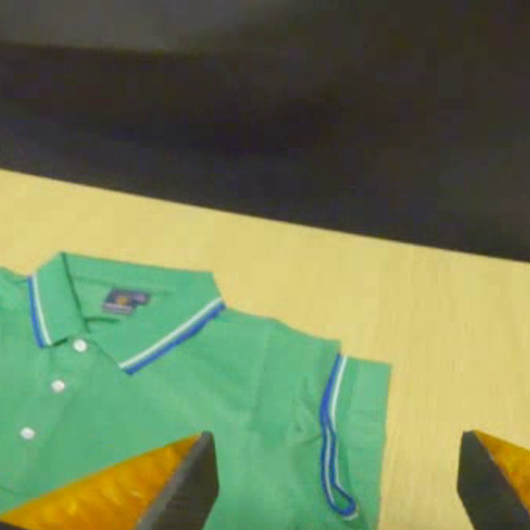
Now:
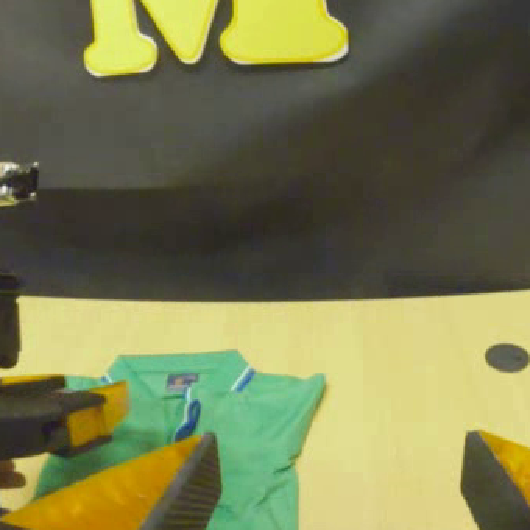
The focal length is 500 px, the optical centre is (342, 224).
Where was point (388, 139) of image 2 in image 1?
[479, 33]
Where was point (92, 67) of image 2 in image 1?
out of view
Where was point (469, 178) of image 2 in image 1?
out of view
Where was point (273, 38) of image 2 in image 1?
out of view
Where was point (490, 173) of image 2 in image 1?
out of view
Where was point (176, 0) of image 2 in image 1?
out of view
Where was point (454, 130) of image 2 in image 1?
out of view
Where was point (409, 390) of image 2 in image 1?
[429, 379]
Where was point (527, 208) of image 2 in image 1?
out of view
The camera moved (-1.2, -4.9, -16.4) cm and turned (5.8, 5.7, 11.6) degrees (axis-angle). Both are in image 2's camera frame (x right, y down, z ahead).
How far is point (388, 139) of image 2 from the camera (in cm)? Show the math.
Same point in image 1: (479, 33)
Lens distortion: too large to triangulate
Depth by eye ≈ 58.3 cm
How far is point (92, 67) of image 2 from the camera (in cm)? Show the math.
Same point in image 1: out of view, so can't triangulate
Depth by eye ≈ 55.6 cm
